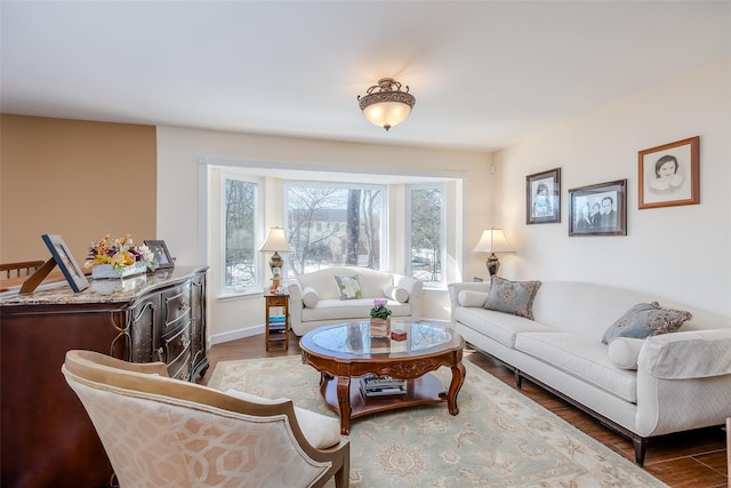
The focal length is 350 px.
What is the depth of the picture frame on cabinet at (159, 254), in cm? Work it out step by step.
Opposite edges: (154, 239), (167, 268)
Actual size ≈ 28.5 cm
Size in the image = √((167 − 154)² + (268 − 239)²) = 32 px
Depth = focal length × actual size ÷ size in the image = 350 × 28.5 ÷ 32 = 311.7 cm
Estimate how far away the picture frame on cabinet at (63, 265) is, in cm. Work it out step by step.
Opposite edges: (47, 233), (82, 291)
Actual size ≈ 34.0 cm
Size in the image = √((82 − 47)² + (291 − 233)²) = 68 px
Depth = focal length × actual size ÷ size in the image = 350 × 34.0 ÷ 68 = 175.0 cm
